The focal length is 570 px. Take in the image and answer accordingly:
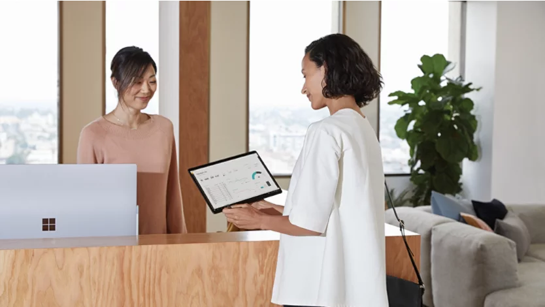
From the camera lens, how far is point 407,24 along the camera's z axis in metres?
6.76

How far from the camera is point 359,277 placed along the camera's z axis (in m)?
1.56

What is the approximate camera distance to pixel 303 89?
1699mm

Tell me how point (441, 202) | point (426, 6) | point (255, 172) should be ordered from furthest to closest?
point (426, 6), point (441, 202), point (255, 172)

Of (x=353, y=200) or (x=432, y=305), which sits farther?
(x=432, y=305)

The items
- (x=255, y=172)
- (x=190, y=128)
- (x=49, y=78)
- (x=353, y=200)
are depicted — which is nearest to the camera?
(x=353, y=200)

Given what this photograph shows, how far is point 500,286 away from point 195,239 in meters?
2.42

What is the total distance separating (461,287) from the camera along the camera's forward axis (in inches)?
145

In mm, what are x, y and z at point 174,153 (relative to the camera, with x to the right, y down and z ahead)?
(-446, -1, 2584)

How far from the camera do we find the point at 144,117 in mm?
2553

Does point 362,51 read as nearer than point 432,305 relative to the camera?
Yes

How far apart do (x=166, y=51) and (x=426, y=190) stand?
3.37m

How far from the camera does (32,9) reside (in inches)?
214

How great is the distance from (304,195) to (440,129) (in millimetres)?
4987

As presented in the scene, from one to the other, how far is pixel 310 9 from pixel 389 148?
1.89 m

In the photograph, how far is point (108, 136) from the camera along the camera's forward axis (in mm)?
2432

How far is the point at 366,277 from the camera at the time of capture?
1.56m

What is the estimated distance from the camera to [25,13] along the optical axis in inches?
214

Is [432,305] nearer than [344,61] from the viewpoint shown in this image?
No

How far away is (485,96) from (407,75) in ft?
3.11

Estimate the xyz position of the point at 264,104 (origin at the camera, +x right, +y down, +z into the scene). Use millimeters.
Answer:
(-84, -550, 6305)

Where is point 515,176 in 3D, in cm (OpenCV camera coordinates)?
(290, 27, 675)

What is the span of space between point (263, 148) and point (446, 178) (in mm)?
2058
